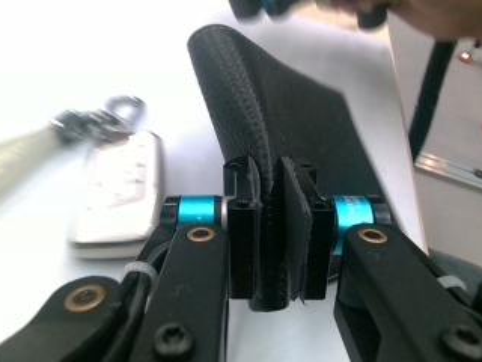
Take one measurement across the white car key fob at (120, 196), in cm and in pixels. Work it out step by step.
Actual span: about 6.5 cm
Edge pixels: (104, 257), (139, 131)
Span in pixels = sqrt((139 - 104)^2 + (257 - 131)^2) = 131 px
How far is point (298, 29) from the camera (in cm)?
29.0
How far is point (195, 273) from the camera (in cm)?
6.1
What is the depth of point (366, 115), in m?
0.236
